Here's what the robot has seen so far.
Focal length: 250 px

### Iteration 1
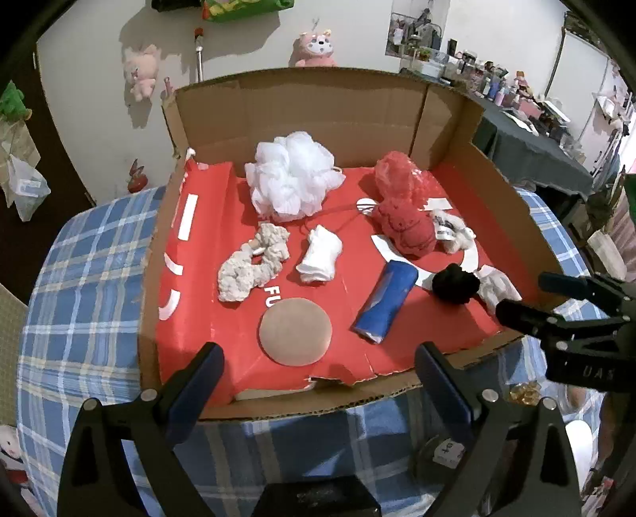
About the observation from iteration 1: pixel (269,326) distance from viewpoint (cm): 18.1
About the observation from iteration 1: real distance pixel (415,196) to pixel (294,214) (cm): 13.5

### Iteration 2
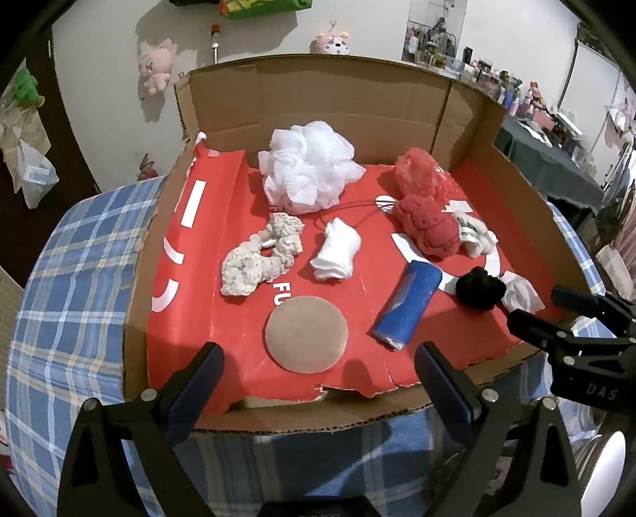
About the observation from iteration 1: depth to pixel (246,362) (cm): 17.2
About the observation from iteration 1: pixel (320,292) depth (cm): 20.5
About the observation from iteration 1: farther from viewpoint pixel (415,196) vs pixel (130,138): pixel (130,138)
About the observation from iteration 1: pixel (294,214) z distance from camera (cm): 21.1
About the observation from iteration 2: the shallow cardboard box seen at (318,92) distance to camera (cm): 19.5
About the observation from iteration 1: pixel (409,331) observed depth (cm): 19.0
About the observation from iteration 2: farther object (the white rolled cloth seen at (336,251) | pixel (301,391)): white rolled cloth seen at (336,251)
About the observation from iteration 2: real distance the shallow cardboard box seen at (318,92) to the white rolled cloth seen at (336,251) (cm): 16.9
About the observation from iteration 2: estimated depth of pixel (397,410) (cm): 10.6
